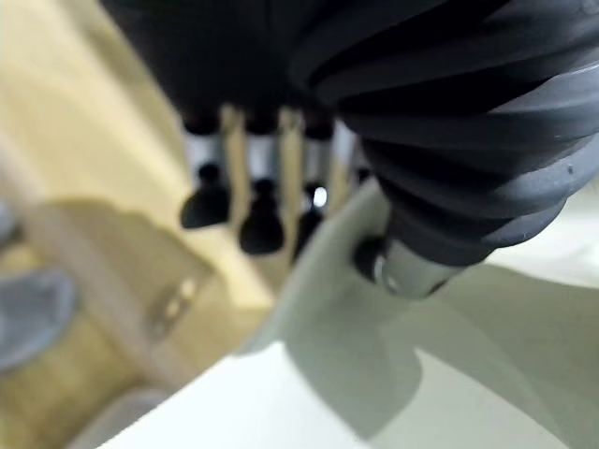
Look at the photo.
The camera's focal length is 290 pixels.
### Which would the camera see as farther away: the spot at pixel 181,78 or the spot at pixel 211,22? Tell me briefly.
The spot at pixel 181,78, I'd say.

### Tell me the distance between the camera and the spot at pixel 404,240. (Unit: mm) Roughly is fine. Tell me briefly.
It's about 97mm away.

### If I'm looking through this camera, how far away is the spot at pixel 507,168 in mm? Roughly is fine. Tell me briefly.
It's 63mm away.

